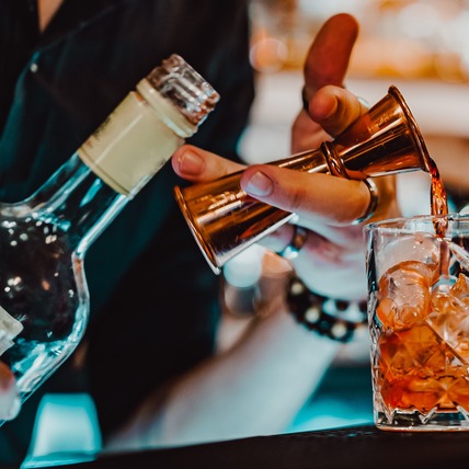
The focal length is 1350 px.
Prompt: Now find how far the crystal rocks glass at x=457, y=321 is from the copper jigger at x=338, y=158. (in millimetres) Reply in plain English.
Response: The copper jigger at x=338, y=158 and the crystal rocks glass at x=457, y=321 sit about 99 mm from each other.

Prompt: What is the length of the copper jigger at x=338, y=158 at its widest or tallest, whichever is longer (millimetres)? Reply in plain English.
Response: The real-world length of the copper jigger at x=338, y=158 comes to approximately 113 mm.

